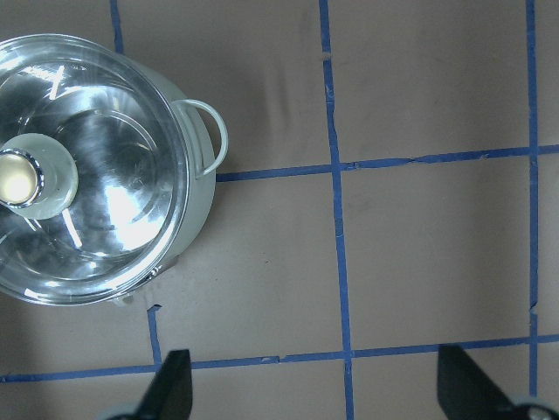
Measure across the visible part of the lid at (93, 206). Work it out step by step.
True span ~ 23.2 cm
Edge pixels: (93, 44), (93, 301)
Apparent span = 301 - 44 = 257 px
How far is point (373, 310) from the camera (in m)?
0.511
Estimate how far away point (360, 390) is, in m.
0.525
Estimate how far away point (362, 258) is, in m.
0.503
